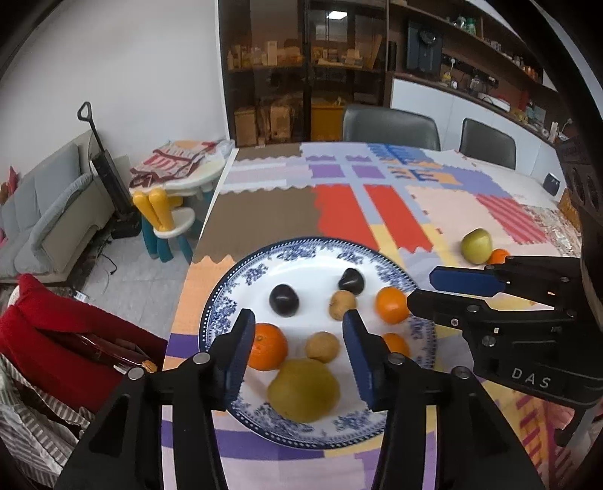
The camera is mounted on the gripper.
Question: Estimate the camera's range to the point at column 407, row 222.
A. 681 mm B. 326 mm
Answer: B. 326 mm

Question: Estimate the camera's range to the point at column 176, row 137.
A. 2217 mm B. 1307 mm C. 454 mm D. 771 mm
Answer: B. 1307 mm

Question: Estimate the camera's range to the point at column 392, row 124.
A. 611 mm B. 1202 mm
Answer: A. 611 mm

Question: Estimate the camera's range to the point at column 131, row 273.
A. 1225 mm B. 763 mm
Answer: A. 1225 mm

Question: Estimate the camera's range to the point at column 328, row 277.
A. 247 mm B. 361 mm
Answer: A. 247 mm

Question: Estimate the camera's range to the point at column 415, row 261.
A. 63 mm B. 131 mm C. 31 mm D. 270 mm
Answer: D. 270 mm

